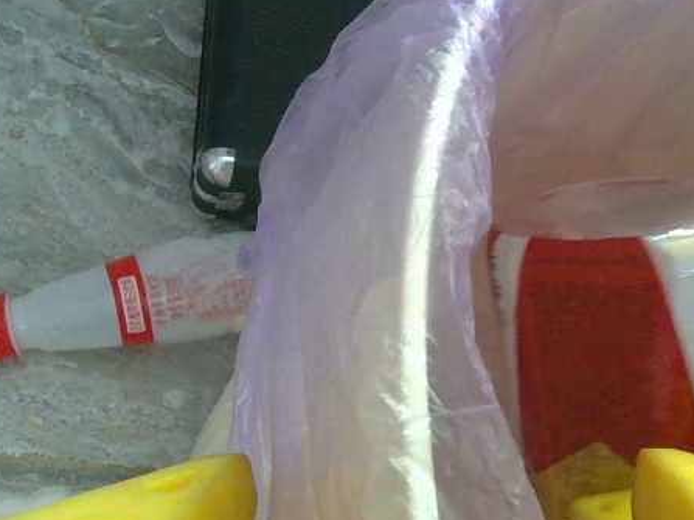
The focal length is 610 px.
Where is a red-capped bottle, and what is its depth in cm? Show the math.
Position in the image: (107, 308)
Opposite edges: (106, 265), (114, 346)
Size in pixels = √((114 − 106)² + (346 − 265)²) = 81 px
Real size ≈ 4.0 cm
Distance = focal length × real size / size in pixels = 610 × 4.0 / 81 = 30.1 cm
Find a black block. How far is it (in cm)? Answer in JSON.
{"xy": [294, 56], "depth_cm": 36.7}
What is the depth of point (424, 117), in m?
0.076
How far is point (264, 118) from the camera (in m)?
0.340
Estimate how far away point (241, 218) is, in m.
0.365
